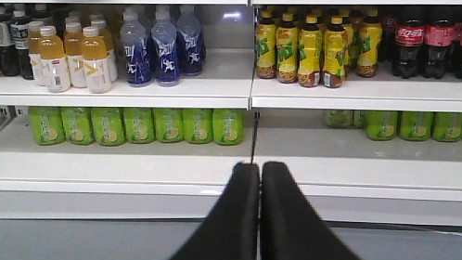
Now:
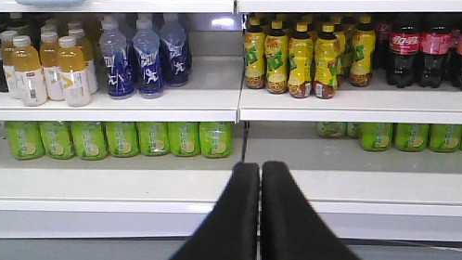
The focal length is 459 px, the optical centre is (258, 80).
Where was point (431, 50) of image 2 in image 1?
[435, 42]
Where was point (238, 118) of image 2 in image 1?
[250, 105]
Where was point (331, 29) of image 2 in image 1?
[339, 21]
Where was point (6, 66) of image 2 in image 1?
[32, 54]
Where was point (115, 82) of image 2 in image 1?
[134, 70]
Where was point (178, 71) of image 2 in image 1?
[193, 61]
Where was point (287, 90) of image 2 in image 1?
[296, 79]
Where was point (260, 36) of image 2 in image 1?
[271, 28]
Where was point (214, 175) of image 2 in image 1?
[226, 161]
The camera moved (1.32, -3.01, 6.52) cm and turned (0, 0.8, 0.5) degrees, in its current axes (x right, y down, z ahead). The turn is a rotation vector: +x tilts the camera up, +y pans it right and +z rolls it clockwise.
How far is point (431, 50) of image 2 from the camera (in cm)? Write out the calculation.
Same point in image 1: (435, 42)
Lens distortion: small
With the camera's turn undone = (435, 42) rotated by (0, -0.8, -0.5) degrees = (427, 41)
Disparity in y = 41 - 50 = -9 px, too small to triangulate
Depth ≈ 124.9 cm
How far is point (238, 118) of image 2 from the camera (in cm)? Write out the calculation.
Same point in image 1: (250, 105)
Lens distortion: small
With the camera's turn undone = (250, 105) rotated by (0, -0.8, -0.5) degrees = (244, 105)
Disparity in y = 105 - 118 = -13 px
Pixels from centre = 105 - 80 = 25 px
Depth = (focal length * move down - pixels from centre * move ahead) / disparity = (459 * (-3.01) - 25 * 6.52) / (-13) = (-1381.59 - 163) / (-13) = -1544.59 / (-13) = 118.8 cm
